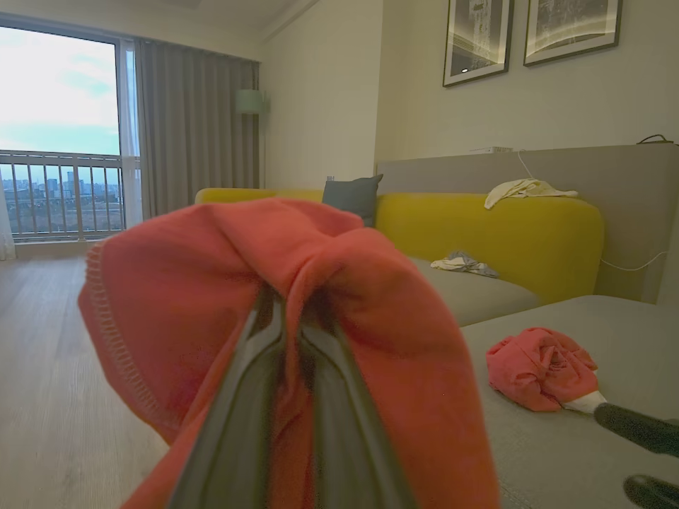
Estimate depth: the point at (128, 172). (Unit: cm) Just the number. 318.0
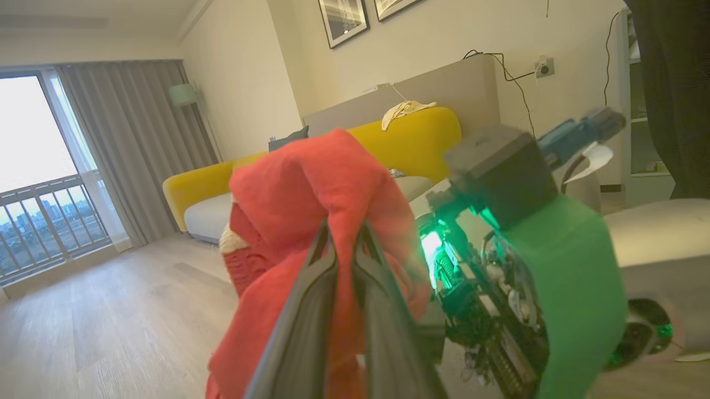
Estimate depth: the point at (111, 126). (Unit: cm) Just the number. 290.0
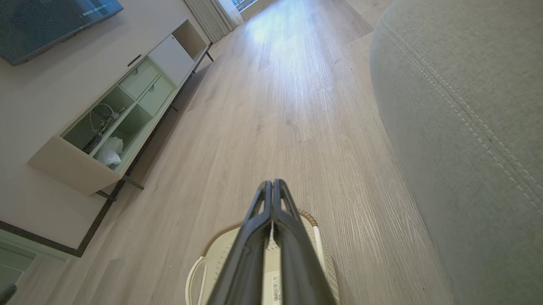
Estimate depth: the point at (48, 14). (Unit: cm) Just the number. 127.4
